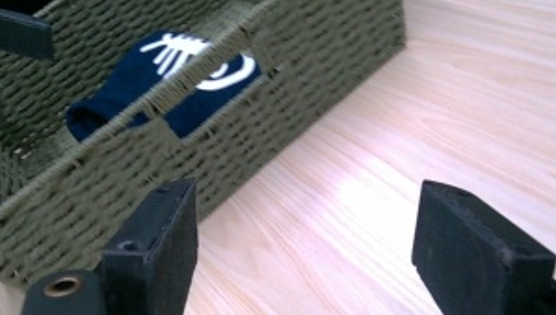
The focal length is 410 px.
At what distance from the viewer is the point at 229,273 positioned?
0.300 m

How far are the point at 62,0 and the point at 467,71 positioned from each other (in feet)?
1.338

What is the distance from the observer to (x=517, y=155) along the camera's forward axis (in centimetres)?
29.0

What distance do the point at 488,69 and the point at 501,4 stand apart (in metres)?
0.090

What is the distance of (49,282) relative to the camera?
0.065 meters

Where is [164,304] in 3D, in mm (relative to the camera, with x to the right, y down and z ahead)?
(-21, 27, 73)

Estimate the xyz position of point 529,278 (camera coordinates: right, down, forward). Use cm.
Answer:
(4.2, 2.0, 6.7)

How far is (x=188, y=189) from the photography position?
0.308ft

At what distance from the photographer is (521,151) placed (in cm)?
29.1

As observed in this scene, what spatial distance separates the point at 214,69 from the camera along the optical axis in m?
0.280

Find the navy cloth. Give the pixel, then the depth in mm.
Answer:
(203, 105), 353 mm

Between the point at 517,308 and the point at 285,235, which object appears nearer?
the point at 517,308

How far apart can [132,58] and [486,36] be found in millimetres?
350

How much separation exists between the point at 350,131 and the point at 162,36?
9.45 inches

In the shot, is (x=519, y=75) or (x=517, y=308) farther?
(x=519, y=75)

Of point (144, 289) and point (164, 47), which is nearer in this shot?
point (144, 289)

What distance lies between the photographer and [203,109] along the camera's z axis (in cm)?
34.9

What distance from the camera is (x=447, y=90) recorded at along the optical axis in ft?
1.140
